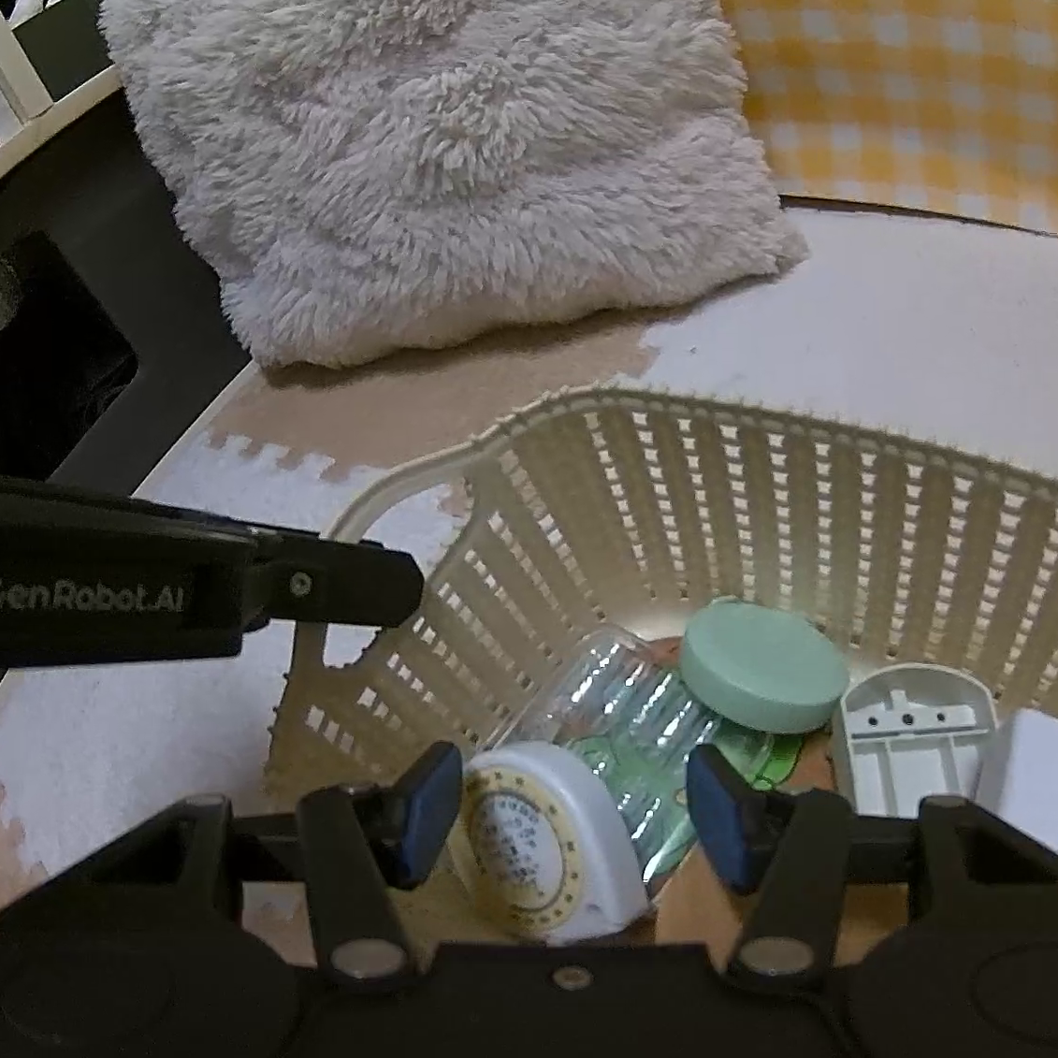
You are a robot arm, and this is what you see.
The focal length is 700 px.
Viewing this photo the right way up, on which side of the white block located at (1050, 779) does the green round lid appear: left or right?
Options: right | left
left
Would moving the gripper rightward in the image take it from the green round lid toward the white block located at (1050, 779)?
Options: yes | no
yes
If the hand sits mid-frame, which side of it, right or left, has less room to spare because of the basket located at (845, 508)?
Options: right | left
right
